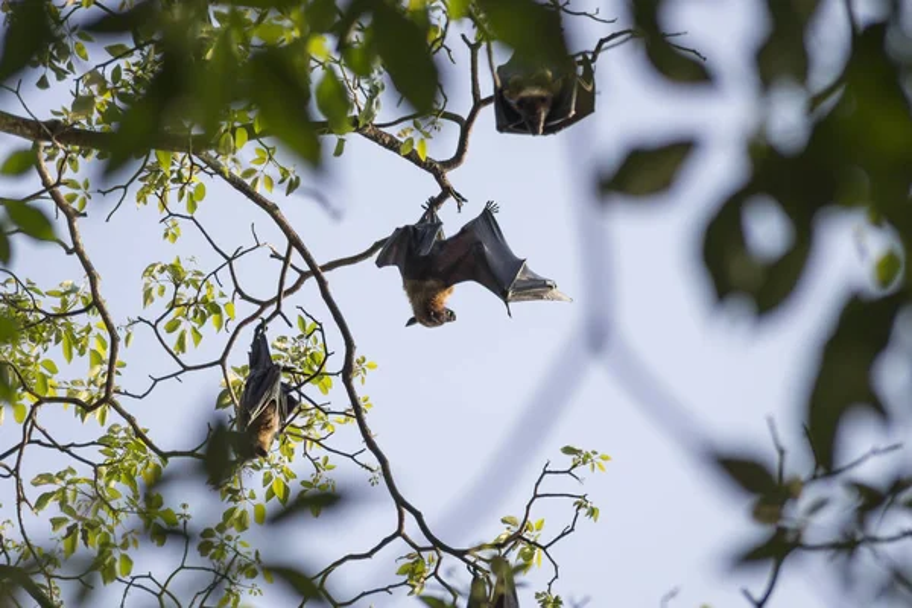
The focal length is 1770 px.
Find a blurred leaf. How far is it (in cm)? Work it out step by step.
Pixel: (848, 371)
Opposite edges: (817, 461), (877, 300)
Size in pixels = √((877 − 817)² + (461 − 300)²) = 172 px
True size ≈ 9.6 cm
Depth = focal length × true size / size in pixels = 1770 × 9.6 / 172 = 98.8 cm
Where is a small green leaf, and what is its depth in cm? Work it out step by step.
Pixel: (648, 169)
Opposite edges: (602, 192), (692, 148)
Size in pixels = √((692 − 602)² + (192 − 148)²) = 100 px
True size ≈ 5.6 cm
Depth = focal length × true size / size in pixels = 1770 × 5.6 / 100 = 99.1 cm
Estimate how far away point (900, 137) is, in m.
0.976
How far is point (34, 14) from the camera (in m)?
1.022
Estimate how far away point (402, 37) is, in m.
1.005
